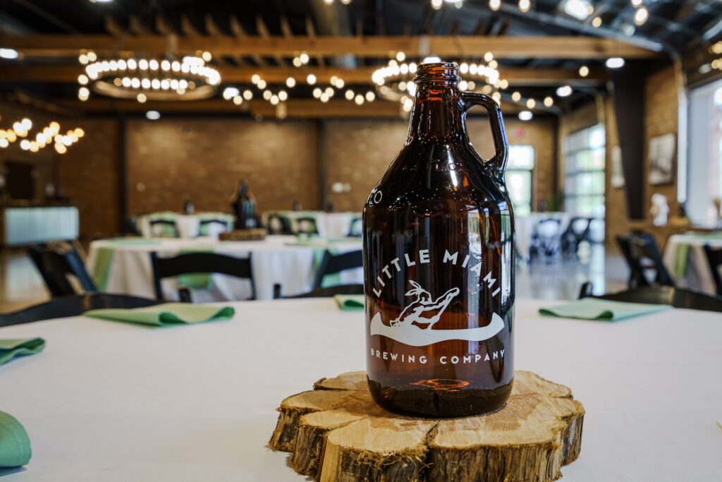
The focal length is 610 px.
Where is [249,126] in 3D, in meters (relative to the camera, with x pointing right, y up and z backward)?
(-3.01, 3.09, -16.39)

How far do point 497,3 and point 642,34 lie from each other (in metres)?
5.46

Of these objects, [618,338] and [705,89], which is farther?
[705,89]

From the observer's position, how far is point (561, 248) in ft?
39.6

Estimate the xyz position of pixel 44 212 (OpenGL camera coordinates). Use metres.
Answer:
(-7.98, 0.73, -15.27)

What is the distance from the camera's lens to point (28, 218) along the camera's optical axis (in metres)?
14.6

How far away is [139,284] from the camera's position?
3293 millimetres

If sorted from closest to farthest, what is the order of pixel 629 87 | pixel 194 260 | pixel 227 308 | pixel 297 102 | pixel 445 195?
pixel 445 195 → pixel 227 308 → pixel 194 260 → pixel 629 87 → pixel 297 102

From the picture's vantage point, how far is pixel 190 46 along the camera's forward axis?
9469 mm

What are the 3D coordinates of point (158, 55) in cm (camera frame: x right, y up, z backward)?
(-206, 190, -618)

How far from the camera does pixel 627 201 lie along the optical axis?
458 inches

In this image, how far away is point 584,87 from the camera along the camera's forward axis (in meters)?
13.3

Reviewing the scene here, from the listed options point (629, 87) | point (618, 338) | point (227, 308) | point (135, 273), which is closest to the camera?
point (618, 338)

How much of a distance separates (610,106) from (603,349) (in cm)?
1314

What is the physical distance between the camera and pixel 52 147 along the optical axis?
16562 millimetres

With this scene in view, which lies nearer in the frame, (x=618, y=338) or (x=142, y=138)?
(x=618, y=338)

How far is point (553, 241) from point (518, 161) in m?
6.13

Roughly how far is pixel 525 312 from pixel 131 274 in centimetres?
255

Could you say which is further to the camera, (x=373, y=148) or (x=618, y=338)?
(x=373, y=148)

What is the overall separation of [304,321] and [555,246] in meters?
10.2

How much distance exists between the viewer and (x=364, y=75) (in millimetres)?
11641

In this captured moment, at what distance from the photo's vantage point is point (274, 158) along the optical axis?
16.4 metres

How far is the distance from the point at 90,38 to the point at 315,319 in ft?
32.3
